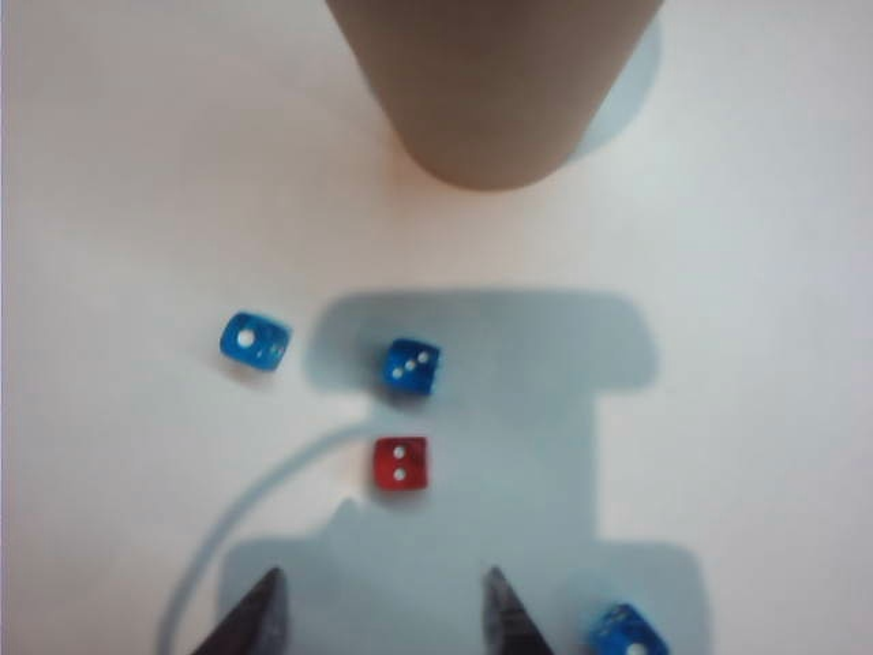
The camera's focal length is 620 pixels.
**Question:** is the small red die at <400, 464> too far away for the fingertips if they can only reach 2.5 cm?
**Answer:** Yes

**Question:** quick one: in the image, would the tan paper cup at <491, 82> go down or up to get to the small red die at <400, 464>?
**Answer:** down

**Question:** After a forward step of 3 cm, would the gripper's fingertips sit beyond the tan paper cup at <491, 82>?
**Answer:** No

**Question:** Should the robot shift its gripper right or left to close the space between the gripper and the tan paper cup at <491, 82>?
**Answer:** right

